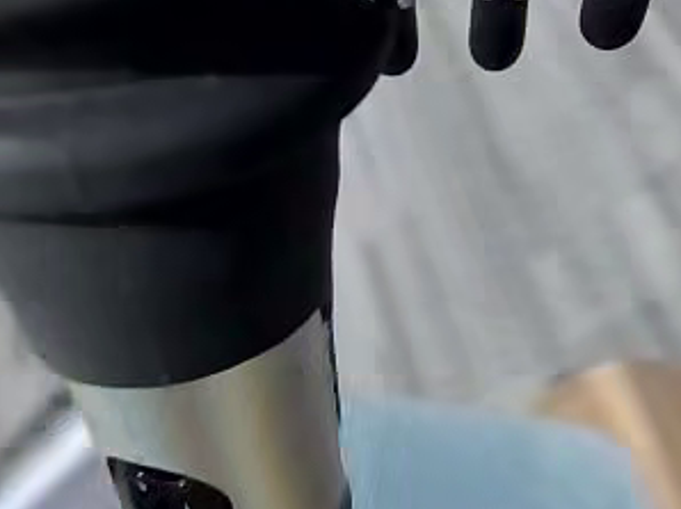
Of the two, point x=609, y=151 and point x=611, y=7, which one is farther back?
point x=609, y=151

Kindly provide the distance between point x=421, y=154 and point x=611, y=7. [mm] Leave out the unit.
700

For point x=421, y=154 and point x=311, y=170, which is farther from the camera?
point x=421, y=154

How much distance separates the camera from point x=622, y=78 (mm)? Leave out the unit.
684

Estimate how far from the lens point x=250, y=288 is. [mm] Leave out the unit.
67

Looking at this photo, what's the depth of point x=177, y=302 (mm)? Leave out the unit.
65

